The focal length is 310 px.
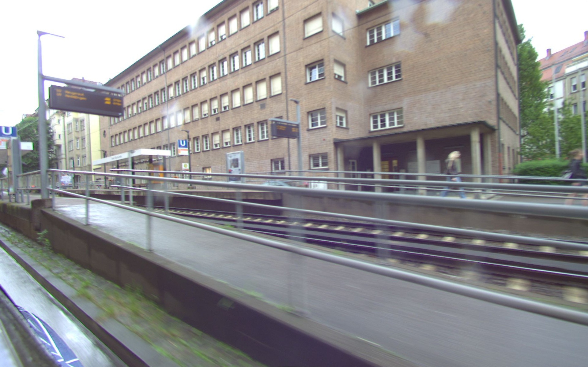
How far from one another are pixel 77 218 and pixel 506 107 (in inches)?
1096

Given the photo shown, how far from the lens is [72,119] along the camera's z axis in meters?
59.1

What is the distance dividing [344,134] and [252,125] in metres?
8.75

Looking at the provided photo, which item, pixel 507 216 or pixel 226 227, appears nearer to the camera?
pixel 507 216

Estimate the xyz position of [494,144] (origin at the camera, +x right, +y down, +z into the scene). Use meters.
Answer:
(12.73, -2.28, 19.01)

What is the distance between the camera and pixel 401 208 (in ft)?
32.5

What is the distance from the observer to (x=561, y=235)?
735 cm

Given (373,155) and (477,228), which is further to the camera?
(373,155)

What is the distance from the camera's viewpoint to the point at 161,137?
3775 centimetres

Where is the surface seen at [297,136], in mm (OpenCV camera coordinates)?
(372, -2128, 14449)

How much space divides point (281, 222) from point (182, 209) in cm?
1019

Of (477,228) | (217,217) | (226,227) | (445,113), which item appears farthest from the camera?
(445,113)

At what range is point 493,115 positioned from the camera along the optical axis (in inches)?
749

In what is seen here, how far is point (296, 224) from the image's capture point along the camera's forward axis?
36.8ft

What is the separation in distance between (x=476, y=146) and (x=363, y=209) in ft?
30.1

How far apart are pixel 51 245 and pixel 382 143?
19891 mm

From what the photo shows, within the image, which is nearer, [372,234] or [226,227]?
[372,234]

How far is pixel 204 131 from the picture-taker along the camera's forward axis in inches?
1243

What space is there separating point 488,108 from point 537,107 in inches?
1003

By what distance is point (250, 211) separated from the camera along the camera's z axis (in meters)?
15.2

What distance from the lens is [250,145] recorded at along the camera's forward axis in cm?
2698

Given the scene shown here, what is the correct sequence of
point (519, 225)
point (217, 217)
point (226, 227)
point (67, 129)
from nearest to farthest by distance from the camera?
point (519, 225), point (226, 227), point (217, 217), point (67, 129)

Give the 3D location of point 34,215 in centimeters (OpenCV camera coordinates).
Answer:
(-586, 74, 701)
